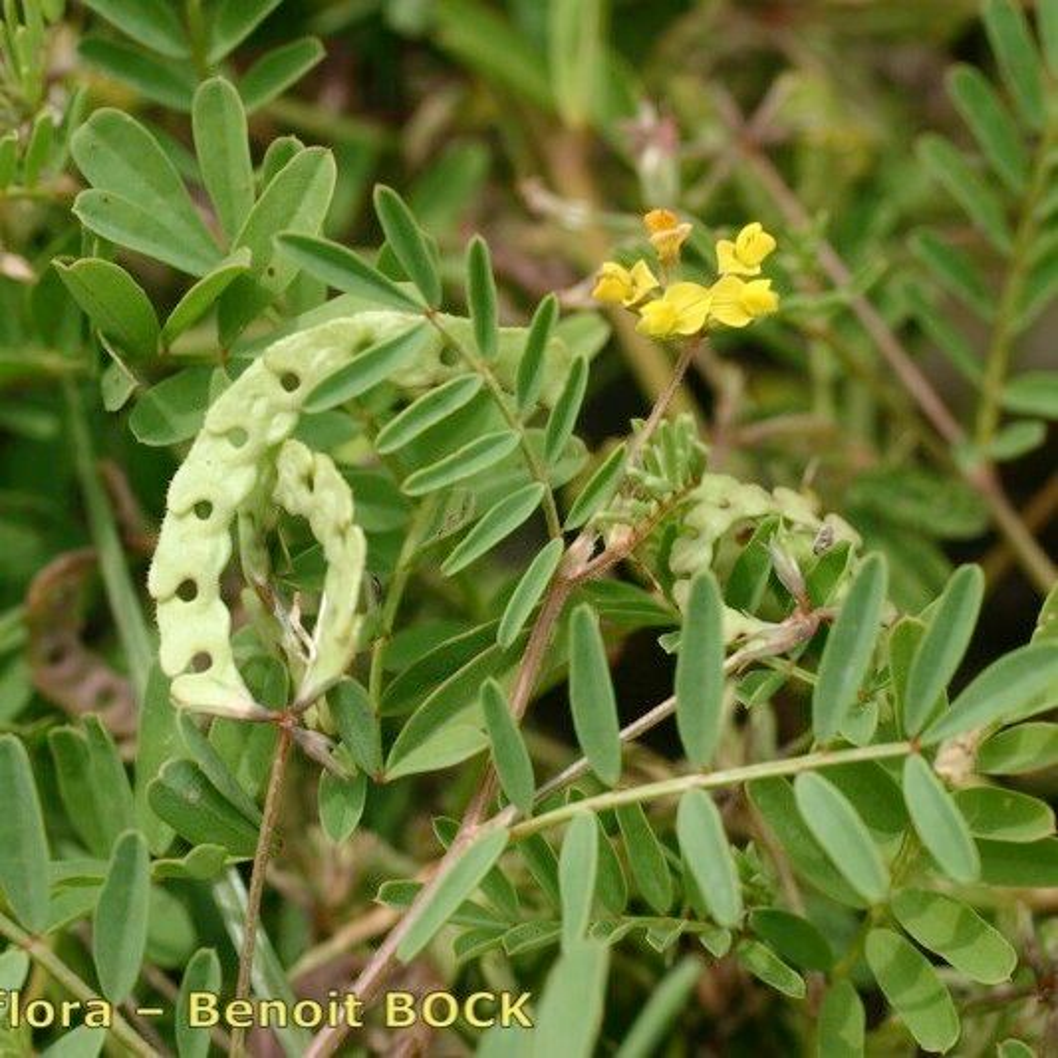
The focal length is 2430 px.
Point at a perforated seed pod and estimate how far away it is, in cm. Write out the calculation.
Location: (235, 487)
Opposite edges: (183, 701), (322, 324)
Size in the image = √((322 - 183)² + (701 - 324)²) = 402 px
Real size ≈ 2.6 cm
Depth = focal length × real size / size in the image = 2430 × 2.6 / 402 = 15.7 cm
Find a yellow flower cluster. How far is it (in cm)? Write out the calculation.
Location: (691, 296)
Opposite edges: (592, 292), (771, 280)
Size in the image = √((771 - 592)² + (292 - 280)²) = 179 px
Real size ≈ 1.2 cm
Depth = focal length × real size / size in the image = 2430 × 1.2 / 179 = 16.3 cm
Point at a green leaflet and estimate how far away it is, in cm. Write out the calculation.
Location: (701, 669)
Opposite edges: (699, 765), (707, 570)
Size in the image = √((707 - 699)² + (765 - 570)²) = 195 px
Real size ≈ 1.2 cm
Depth = focal length × real size / size in the image = 2430 × 1.2 / 195 = 15.0 cm
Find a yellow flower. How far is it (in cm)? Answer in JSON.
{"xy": [675, 310], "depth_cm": 15.7}
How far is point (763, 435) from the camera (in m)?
0.22
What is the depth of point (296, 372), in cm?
15.8
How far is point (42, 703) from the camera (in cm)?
20.0
